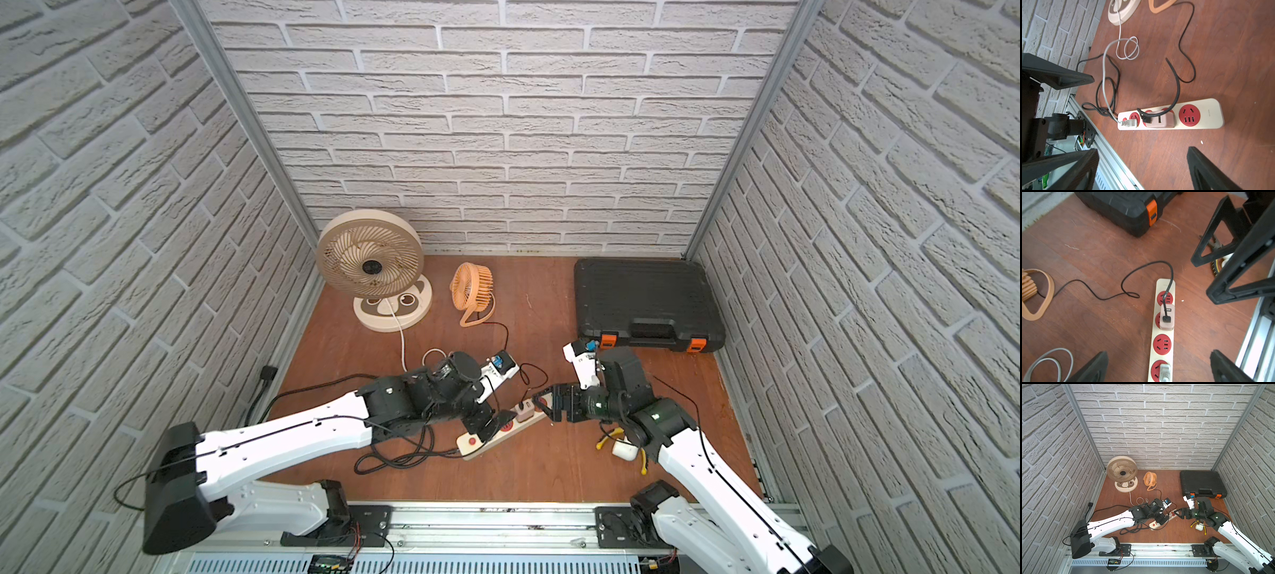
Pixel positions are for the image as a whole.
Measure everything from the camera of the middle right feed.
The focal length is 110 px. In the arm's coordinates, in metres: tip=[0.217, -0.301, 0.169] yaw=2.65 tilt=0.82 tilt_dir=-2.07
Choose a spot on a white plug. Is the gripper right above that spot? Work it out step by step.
White plug: at (1165, 372)
Spot straight below the gripper: (1159, 342)
Offset right in the image ≈ 0.009 m
Offset up in the image ≈ -0.044 m
Image right, in the arm's axes = (cos(yaw), sin(yaw)) = (cos(2.65), sin(2.65)) = (-0.882, 0.472)
Image up, in the arm's axes = (-sin(yaw), cos(yaw)) = (-0.472, -0.882)
Move = offset right × image right + offset up × image up = 0.009 × (-0.882, 0.472) + (-0.044) × (-0.472, -0.882) = (0.013, 0.043) m
Goal = tip + move = (0.217, -0.301) + (0.013, 0.043) = (0.230, -0.258) m
Length of the move = √(0.013² + 0.043²) = 0.045 m
Lined up (within 0.02 m)? 0.045 ≥ 0.02, so no
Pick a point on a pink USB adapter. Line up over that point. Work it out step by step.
Pink USB adapter: at (1167, 325)
Spot straight below the gripper: (1159, 342)
Offset right in the image ≈ 0.013 m
Offset up in the image ≈ 0.030 m
Image right, in the arm's axes = (cos(yaw), sin(yaw)) = (cos(2.65), sin(2.65)) = (-0.882, 0.472)
Image up, in the arm's axes = (-sin(yaw), cos(yaw)) = (-0.472, -0.882)
Move = offset right × image right + offset up × image up = 0.013 × (-0.882, 0.472) + 0.030 × (-0.472, -0.882) = (-0.026, -0.020) m
Goal = tip + move = (0.217, -0.301) + (-0.026, -0.020) = (0.191, -0.321) m
Length of the move = √((-0.026)² + (-0.020)²) = 0.033 m
Lined up before the move (within 0.02 m)? 0.033 ≥ 0.02, so no
